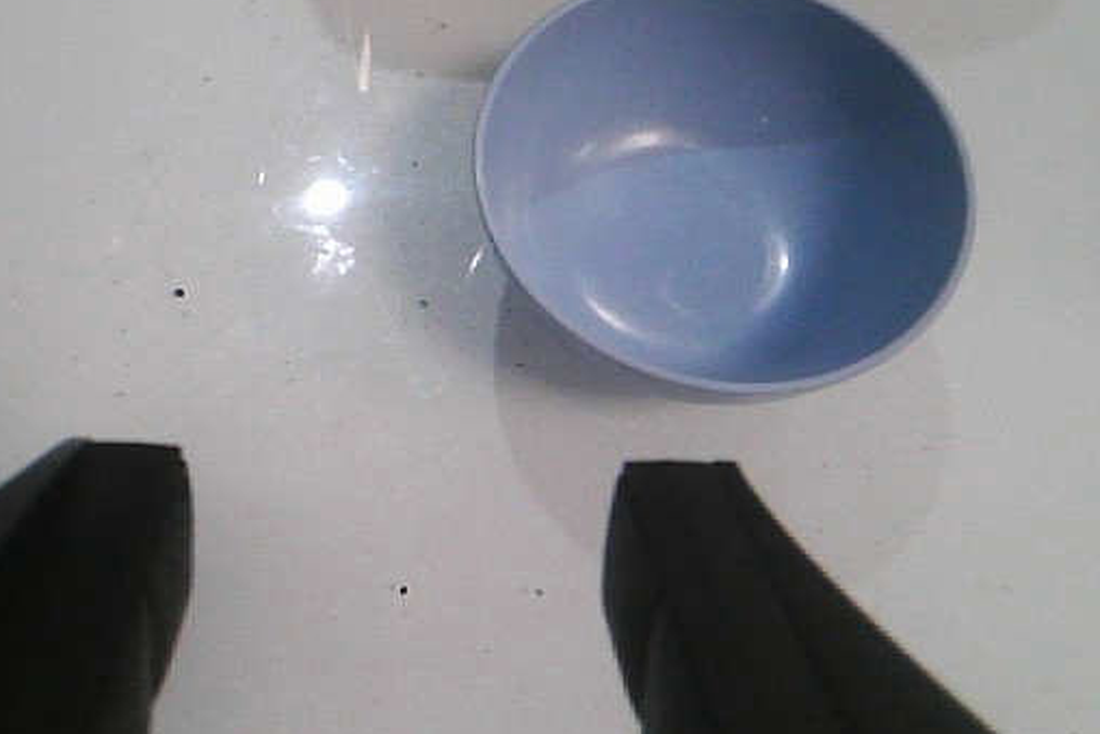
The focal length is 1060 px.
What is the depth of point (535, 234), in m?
0.343
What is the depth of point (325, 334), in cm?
33.4
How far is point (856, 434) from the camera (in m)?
0.318
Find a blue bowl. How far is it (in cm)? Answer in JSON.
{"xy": [722, 178], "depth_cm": 35.0}
